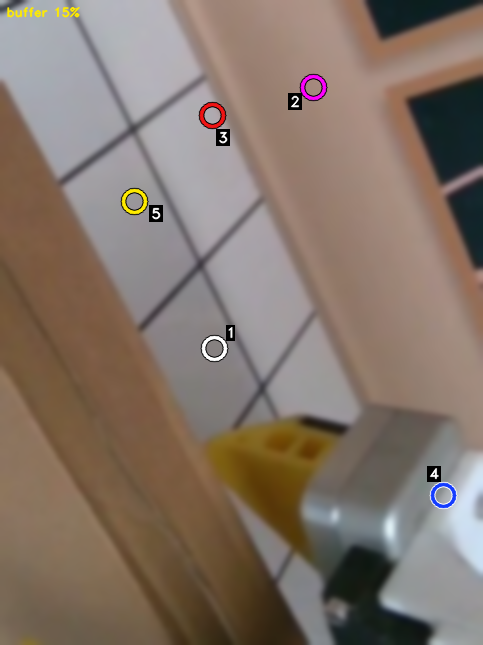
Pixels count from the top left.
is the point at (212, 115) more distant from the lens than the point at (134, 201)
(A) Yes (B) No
A
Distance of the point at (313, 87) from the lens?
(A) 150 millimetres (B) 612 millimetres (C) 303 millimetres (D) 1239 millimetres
B
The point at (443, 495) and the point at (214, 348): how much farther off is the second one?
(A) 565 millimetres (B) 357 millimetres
B
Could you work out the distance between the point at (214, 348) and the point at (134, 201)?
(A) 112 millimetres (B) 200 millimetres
A
